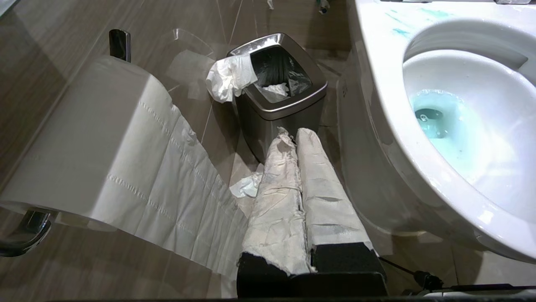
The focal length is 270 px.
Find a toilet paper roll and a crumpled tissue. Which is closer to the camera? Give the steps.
Toilet paper roll: at (83, 138), depth ≈ 16.4 cm
Crumpled tissue: at (228, 77), depth ≈ 59.8 cm
Compare the depths: 16.4 < 59.8
Closer to the camera: toilet paper roll
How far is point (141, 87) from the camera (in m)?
0.187
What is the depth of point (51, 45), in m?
0.216
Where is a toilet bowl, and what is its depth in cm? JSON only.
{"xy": [376, 104], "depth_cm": 43.3}
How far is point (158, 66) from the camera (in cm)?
36.7
